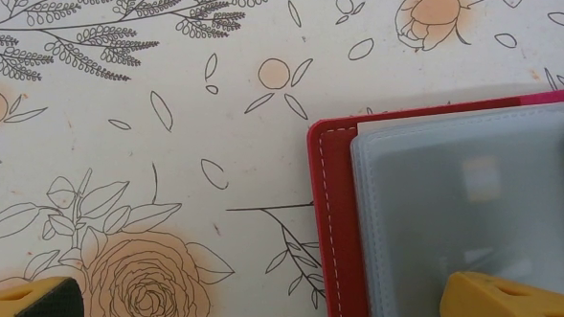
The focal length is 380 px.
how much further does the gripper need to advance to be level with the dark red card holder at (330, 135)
roughly 0.03 m
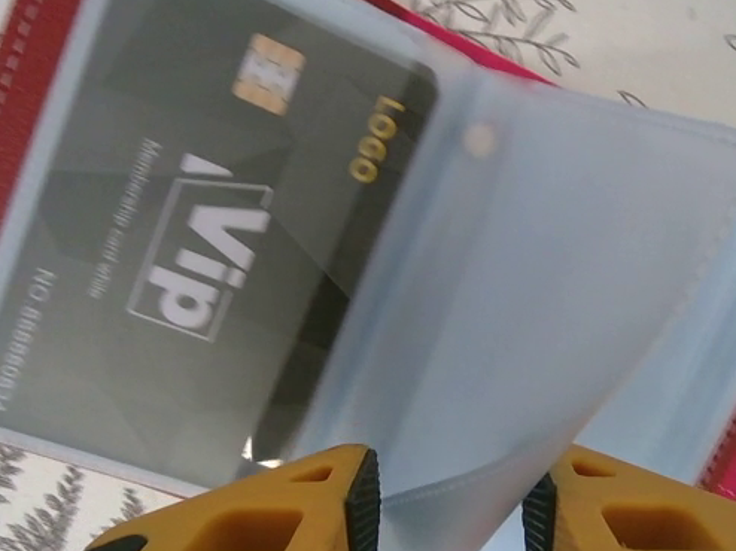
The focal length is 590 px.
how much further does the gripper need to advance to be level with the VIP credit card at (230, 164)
roughly 0.03 m
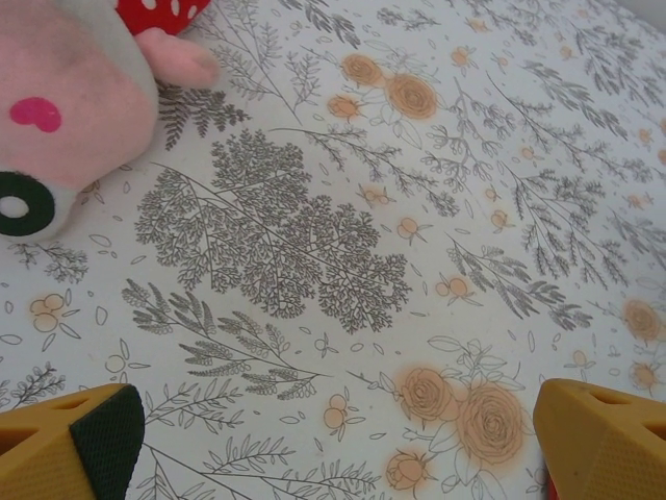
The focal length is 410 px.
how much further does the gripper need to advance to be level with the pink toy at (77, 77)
roughly 0.10 m
